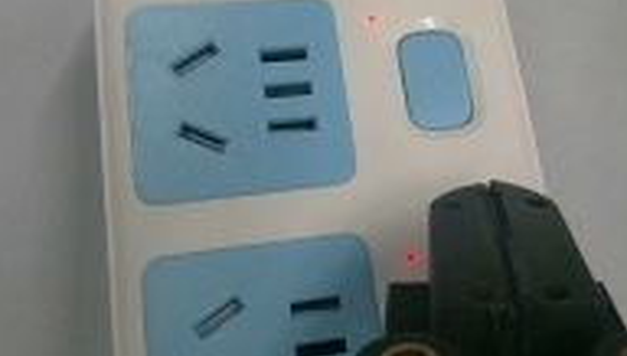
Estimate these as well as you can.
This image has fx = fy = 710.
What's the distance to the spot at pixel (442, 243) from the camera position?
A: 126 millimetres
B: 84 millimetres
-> B: 84 millimetres
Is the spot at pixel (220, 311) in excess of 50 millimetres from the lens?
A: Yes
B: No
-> A: Yes
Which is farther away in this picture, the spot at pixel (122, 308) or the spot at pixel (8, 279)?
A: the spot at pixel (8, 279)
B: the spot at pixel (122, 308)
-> A: the spot at pixel (8, 279)
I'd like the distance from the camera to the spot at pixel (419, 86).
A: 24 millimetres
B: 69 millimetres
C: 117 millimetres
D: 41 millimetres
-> C: 117 millimetres
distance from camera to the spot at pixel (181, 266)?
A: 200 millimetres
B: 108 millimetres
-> B: 108 millimetres
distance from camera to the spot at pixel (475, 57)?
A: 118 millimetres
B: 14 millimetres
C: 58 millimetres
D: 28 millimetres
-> A: 118 millimetres
